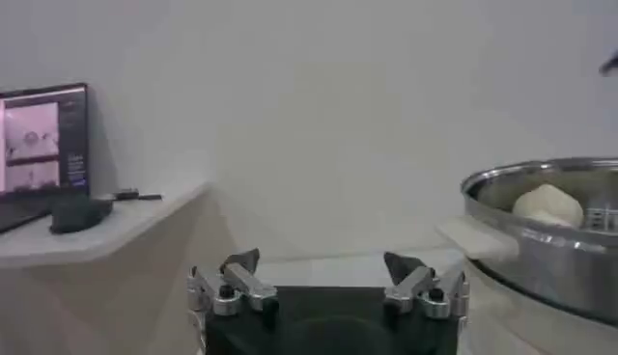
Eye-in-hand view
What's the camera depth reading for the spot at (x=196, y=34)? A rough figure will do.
Estimated at 68 cm.
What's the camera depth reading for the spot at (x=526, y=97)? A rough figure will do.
Estimated at 62 cm.
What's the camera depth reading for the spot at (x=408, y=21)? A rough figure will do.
Estimated at 62 cm.
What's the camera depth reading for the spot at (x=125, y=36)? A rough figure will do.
Estimated at 70 cm.
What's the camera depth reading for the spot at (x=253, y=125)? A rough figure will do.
Estimated at 70 cm.
